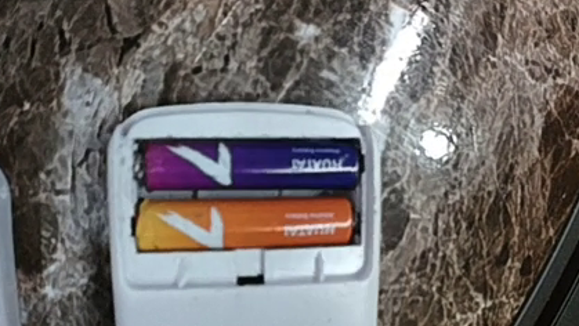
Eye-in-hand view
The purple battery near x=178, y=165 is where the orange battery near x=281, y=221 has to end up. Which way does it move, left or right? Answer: left
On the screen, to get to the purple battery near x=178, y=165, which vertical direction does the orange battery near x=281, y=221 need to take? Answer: up
